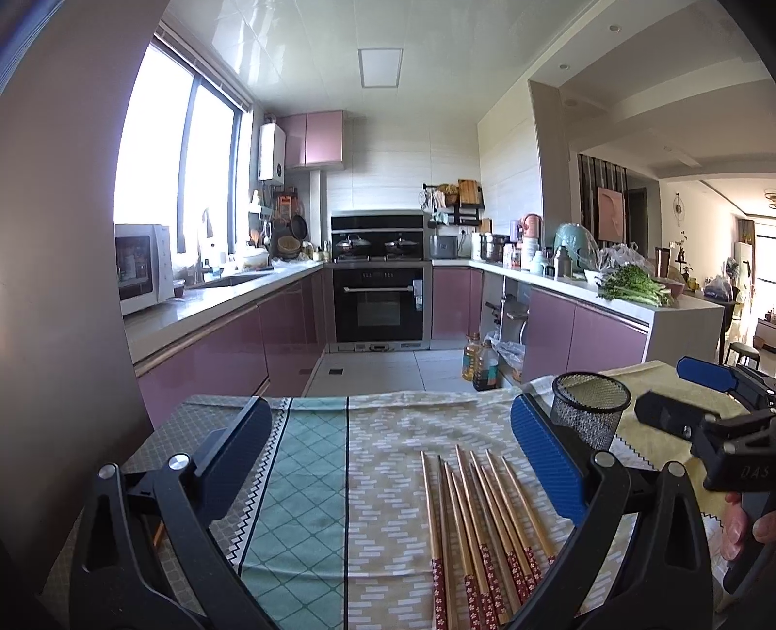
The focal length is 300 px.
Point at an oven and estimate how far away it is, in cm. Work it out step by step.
Position in the image: (378, 309)
Edge pixels: (328, 307), (430, 305)
Size in pixels = sqrt((430 - 328)^2 + (307 - 305)^2) = 102 px
Real size: about 86.5 cm
Distance = focal length * real size / size in pixels = 300 * 86.5 / 102 = 254.4 cm
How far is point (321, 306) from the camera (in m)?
2.429
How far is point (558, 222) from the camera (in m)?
1.732
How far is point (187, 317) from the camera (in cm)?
60.1
